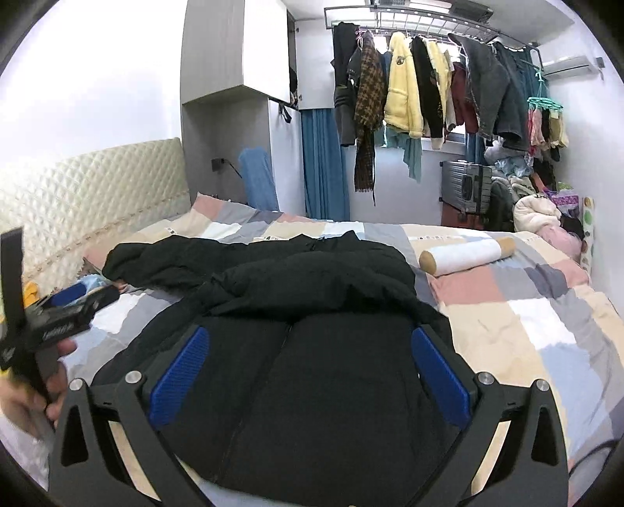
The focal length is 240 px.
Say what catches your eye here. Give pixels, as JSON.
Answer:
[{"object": "bed", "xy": [546, 312]}]

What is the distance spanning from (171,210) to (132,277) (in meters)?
0.713

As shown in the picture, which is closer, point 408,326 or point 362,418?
point 362,418

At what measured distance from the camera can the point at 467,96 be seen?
1.116 m

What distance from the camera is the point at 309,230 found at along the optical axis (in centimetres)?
96.2

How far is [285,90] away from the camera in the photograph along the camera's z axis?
1553 mm

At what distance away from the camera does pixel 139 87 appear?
0.845m

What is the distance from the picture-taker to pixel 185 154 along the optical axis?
1259 millimetres

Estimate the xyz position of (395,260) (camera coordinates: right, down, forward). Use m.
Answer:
(0.181, 0.008, 0.486)

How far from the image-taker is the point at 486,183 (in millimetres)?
1455

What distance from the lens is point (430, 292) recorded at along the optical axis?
0.506 meters

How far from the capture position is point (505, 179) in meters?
1.425

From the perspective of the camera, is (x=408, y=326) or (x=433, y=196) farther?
(x=433, y=196)

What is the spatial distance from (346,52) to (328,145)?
1025mm

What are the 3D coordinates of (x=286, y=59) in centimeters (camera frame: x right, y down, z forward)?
(-19.2, -158.3, 144.3)

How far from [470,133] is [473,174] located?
1.063 feet

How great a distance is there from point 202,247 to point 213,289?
241 millimetres

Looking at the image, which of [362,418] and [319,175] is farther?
[319,175]
